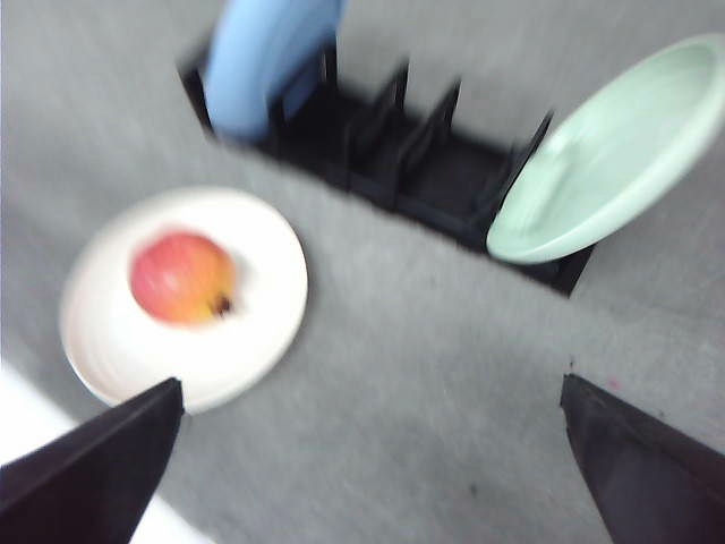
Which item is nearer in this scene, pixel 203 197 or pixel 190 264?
pixel 190 264

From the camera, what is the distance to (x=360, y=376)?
15.90 inches

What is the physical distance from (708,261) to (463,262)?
0.676ft

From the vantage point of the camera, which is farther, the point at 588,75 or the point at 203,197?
the point at 588,75

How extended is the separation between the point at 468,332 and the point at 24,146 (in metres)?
0.513

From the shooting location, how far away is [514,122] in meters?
0.537

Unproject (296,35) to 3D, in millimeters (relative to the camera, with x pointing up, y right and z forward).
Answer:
(195, -63, 427)

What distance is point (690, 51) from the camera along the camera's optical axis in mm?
363

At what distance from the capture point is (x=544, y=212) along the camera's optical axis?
0.434 m

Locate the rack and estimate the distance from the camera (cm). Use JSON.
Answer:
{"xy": [441, 170], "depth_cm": 49.9}

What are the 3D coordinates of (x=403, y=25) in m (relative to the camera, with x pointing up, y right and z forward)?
(0.300, 0.038, 0.630)

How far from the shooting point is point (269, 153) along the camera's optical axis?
516mm

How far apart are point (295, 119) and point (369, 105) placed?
8.9cm

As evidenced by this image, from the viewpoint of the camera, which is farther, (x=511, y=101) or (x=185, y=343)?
(x=511, y=101)

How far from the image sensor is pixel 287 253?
1.475 ft

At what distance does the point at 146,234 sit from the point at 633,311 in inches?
16.80

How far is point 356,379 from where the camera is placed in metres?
0.404

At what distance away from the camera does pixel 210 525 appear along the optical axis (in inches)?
13.97
